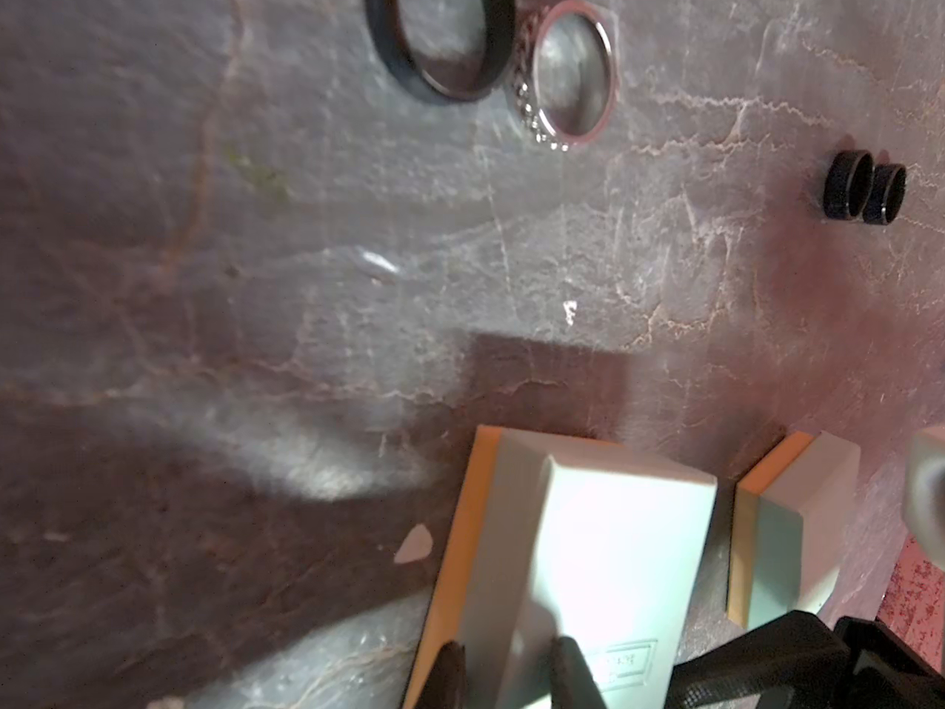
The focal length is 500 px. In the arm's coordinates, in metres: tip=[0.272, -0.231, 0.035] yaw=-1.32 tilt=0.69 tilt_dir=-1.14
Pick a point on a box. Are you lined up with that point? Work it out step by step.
Box: pixel (586, 541)
Going straight down, the gripper lands at: (508, 665)
Error right in the image ≈ 0.015 m
Error up in the image ≈ 0.022 m
Image right, in the arm's axes = (cos(yaw), sin(yaw)) = (cos(-1.32), sin(-1.32)) = (0.248, -0.969)
Image up, in the arm's axes = (-sin(yaw), cos(yaw)) = (0.969, 0.248)
Move = error right × image right + error up × image up = 0.015 × (0.248, -0.969) + 0.022 × (0.969, 0.248) = (0.025, -0.009) m
Goal = tip + move = (0.272, -0.231) + (0.025, -0.009) = (0.297, -0.240) m
Distance to move = √(0.025² + (-0.009)²) = 0.027 m
Lined up (within 0.02 m)? 0.027 ≥ 0.02, so no
